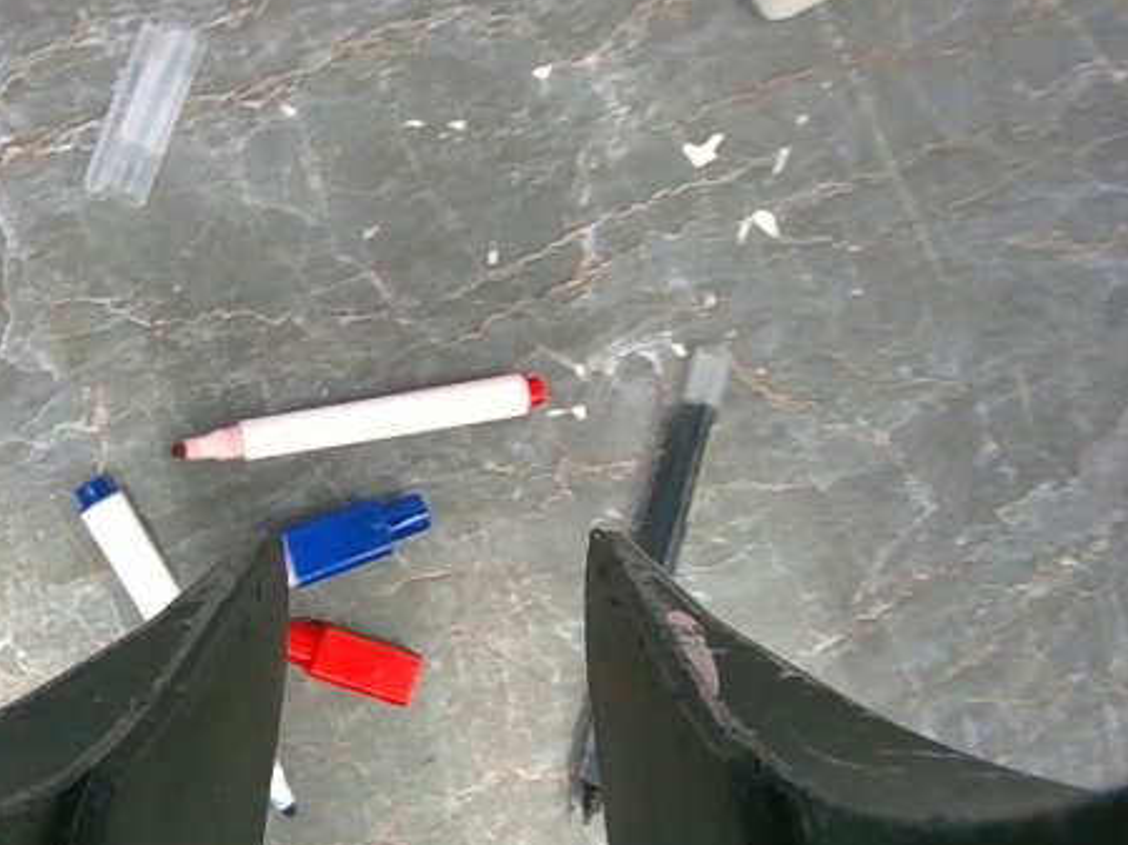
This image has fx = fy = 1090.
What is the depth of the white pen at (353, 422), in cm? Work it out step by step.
True span ≈ 8.6 cm
Opposite edges: (174, 454), (547, 389)
Span in the image = √((547 - 174)² + (454 - 389)²) = 379 px
Depth = focal length × true span / span in the image = 1090 × 8.6 / 379 = 24.7 cm
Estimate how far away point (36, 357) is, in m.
0.235
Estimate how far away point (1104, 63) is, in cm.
31.2
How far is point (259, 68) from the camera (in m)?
0.250
